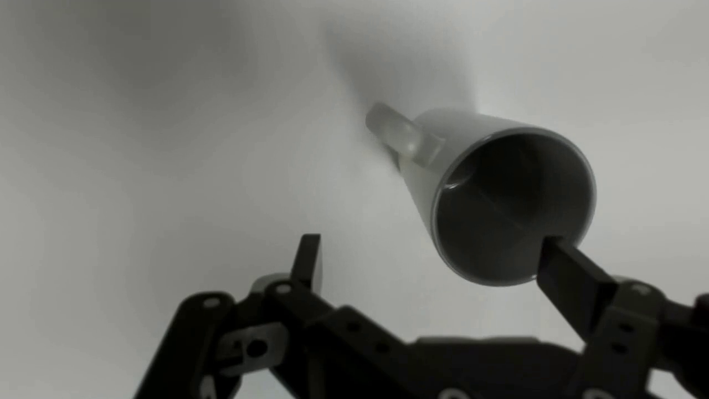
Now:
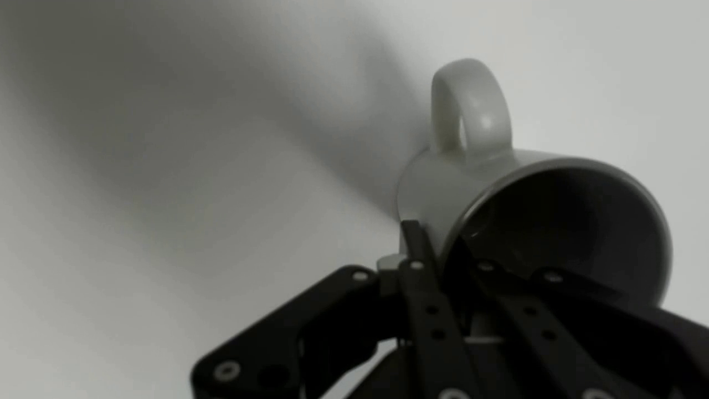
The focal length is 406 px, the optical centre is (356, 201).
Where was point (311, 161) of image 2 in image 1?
[273, 202]
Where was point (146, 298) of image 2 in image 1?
[92, 260]
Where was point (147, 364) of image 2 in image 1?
[70, 311]
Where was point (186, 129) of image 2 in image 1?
[183, 145]
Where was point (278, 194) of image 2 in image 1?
[238, 217]
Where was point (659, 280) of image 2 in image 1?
moved
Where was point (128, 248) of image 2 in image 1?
[93, 217]
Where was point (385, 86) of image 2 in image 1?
[349, 170]
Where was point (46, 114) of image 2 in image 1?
[63, 89]
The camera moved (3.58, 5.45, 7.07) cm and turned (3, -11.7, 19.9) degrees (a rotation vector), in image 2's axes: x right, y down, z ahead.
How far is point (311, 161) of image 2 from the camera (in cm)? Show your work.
Same point in image 1: (273, 202)
Lens distortion: small
With the camera's turn undone = (273, 202) rotated by (-3, 11.7, -19.9) degrees = (364, 236)
Shift in y = 236 − 161 = 75 px
Pixels from centre = 236 − 201 = 35 px
Depth = (focal length × move down − pixels from centre × move ahead) ÷ shift = (406 × 5.45 − 35 × 7.07) ÷ 75 = (2212.7 − 247.45) ÷ 75 = 1965.25 ÷ 75 = 26.2 cm
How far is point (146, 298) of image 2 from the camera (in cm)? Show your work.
Same point in image 1: (92, 260)
Lens distortion: small
With the camera's turn undone = (92, 260) rotated by (-3, 11.7, -19.9) degrees = (228, 341)
Shift in x = 228 − 146 = 82 px
Pixels from centre = 228 − 356 = -128 px
Depth = (focal length × move right − pixels from centre × move ahead) ÷ shift = (406 × 3.58 − (-128) × 7.07) ÷ 82 = (1453.48 − (-904.96)) ÷ 82 = 2358.44 ÷ 82 = 28.8 cm
